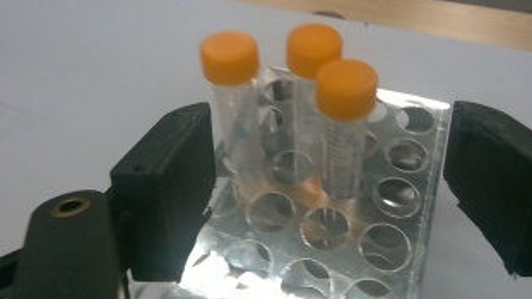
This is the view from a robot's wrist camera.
Planning a pinch grasp on the cap seen at (315, 40): how wide is it? Answer: 0.8 inches
Depth estimate for the orange-capped tube seen at (348, 76), please. Answer: 4.8 inches
